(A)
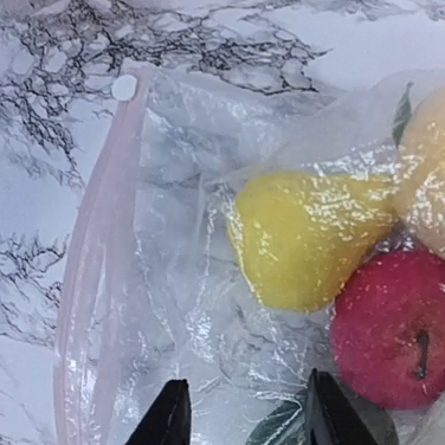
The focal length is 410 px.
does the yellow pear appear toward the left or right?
Right
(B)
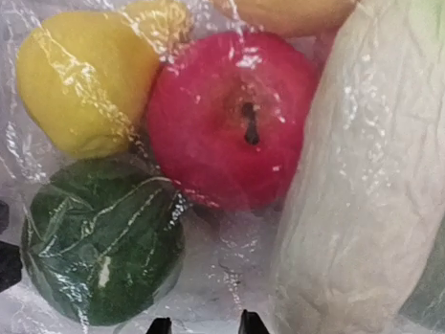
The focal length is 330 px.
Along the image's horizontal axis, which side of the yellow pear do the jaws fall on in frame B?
Right
